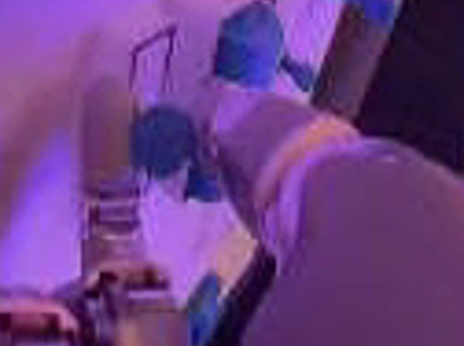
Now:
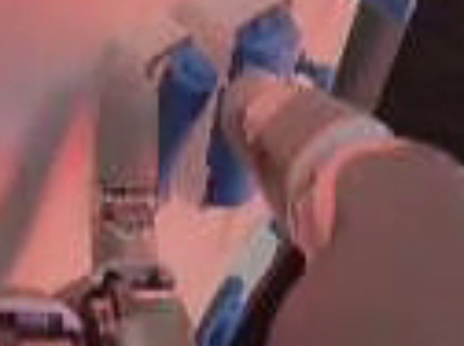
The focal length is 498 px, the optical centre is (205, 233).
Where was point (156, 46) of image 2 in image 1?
[140, 36]
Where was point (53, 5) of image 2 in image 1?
out of view
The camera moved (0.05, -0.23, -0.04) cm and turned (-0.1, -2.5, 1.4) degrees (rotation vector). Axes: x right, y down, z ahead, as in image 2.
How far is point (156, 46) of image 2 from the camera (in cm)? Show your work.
Same point in image 1: (140, 36)
Lens distortion: too large to triangulate
Depth ≈ 13.1 cm
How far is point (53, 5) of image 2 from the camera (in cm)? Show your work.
Same point in image 1: out of view, so can't triangulate
Depth ≈ 10.3 cm
